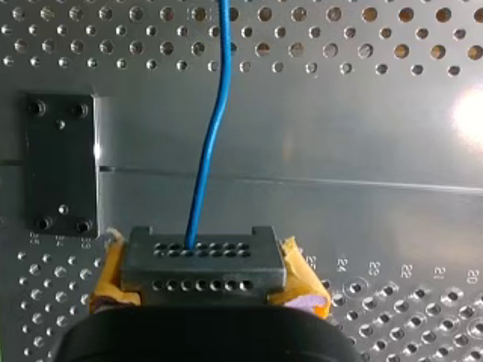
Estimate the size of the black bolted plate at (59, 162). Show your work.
True size ≈ 9.9 cm
Edge pixels: (59, 94), (59, 234)
Size in the image = 234 - 94 = 140 px
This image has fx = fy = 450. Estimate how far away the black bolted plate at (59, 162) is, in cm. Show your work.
Depth = focal length * true size / size in the image = 450 * 9.9 / 140 = 31.8 cm
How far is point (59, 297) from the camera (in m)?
0.348
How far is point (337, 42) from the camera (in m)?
0.270
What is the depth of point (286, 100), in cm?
28.3
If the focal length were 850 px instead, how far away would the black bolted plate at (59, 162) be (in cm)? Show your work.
Depth = focal length * true size / size in the image = 850 * 9.9 / 140 = 60.1 cm
